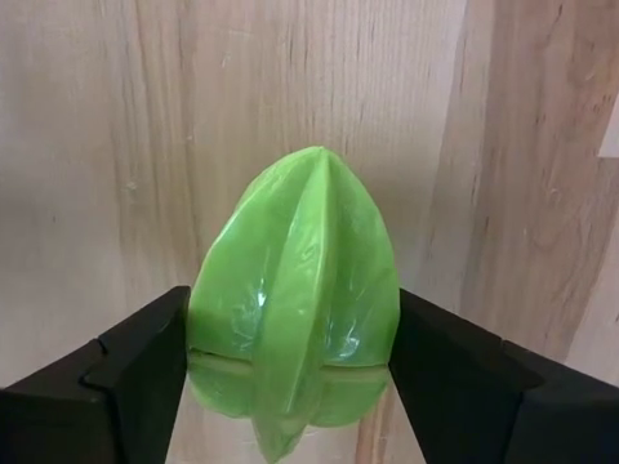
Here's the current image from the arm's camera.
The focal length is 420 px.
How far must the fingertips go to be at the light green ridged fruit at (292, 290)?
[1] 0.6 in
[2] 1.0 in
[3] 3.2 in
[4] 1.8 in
2
